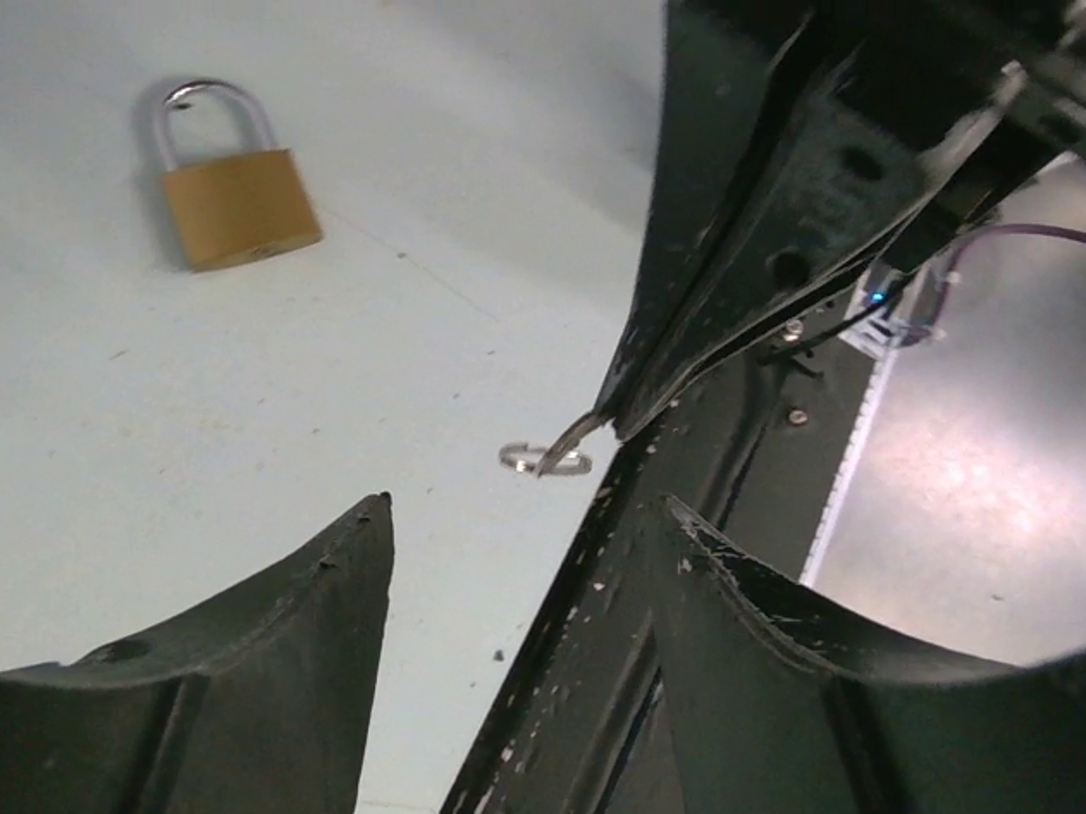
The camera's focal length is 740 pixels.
Operator: Grasp planning: width of the padlock at <236, 202>? Report lengths in metres.
Robot: 0.064
Operator: Checking: how far is the padlock at <236, 202> from my camera right now? Report lengths in metres.
Robot: 0.363
